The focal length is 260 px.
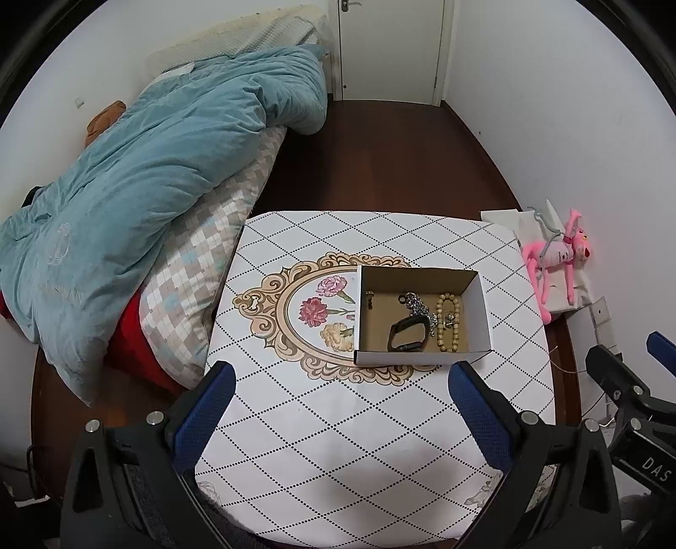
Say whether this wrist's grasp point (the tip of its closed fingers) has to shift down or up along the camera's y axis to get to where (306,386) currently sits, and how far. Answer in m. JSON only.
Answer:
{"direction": "down", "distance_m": 0.103}

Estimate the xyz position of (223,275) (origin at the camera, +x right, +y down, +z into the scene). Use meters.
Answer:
(-0.222, -0.022, 0.460)

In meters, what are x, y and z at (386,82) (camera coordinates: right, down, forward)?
(0.380, -1.701, 1.630)

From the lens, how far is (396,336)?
37.2 centimetres

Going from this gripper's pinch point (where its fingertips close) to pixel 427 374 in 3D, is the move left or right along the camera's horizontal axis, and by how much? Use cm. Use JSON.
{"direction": "right", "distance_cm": 12.5}

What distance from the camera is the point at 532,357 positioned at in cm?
33.9

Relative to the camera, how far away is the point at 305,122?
844 millimetres

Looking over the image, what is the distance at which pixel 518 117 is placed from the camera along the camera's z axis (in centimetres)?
83.9

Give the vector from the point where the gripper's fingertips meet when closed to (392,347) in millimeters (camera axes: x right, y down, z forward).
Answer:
(70, 47, 210)

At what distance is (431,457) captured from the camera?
0.284m

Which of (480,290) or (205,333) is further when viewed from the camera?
(205,333)

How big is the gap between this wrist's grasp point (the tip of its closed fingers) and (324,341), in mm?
248

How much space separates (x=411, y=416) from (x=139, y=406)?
1.023 meters

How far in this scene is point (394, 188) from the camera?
119.2cm

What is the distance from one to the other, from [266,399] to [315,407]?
7.0cm

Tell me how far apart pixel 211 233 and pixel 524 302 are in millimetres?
608

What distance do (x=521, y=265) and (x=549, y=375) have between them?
8.81 inches

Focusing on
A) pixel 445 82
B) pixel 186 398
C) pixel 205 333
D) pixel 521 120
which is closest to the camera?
pixel 186 398

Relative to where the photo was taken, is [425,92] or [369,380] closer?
[369,380]

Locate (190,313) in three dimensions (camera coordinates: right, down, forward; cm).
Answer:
(-25.6, 4.4, 39.0)

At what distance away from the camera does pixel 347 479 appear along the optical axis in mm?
275

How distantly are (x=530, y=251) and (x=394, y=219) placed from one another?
606 millimetres

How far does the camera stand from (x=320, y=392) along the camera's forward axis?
337 millimetres

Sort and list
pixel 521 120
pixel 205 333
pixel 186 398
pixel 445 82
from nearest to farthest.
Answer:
pixel 186 398 → pixel 205 333 → pixel 521 120 → pixel 445 82

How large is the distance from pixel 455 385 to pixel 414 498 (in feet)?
0.952

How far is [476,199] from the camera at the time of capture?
1162 mm

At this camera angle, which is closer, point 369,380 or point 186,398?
point 186,398
